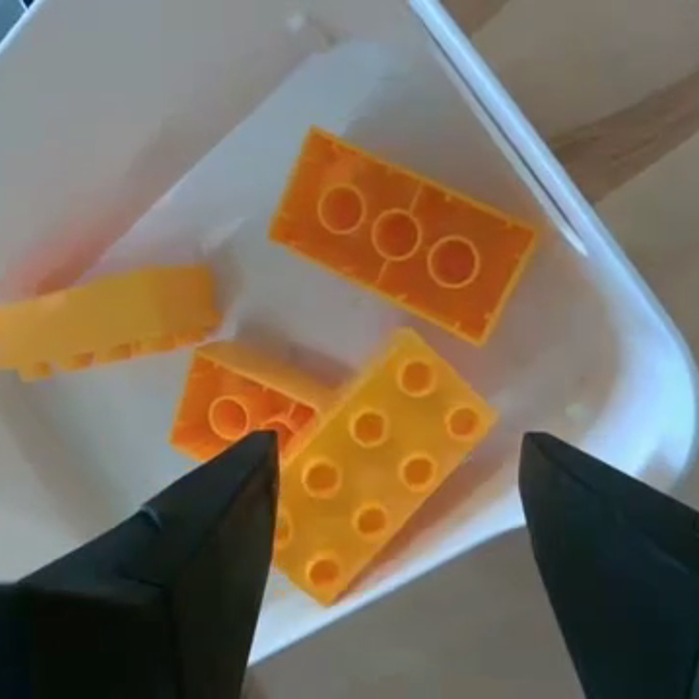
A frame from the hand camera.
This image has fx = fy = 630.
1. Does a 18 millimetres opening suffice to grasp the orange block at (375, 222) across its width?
no
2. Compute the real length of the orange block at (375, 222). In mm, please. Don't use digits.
sixty-three millimetres
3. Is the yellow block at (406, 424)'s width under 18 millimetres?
no
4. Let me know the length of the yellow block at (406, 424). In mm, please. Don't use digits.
sixty-three millimetres
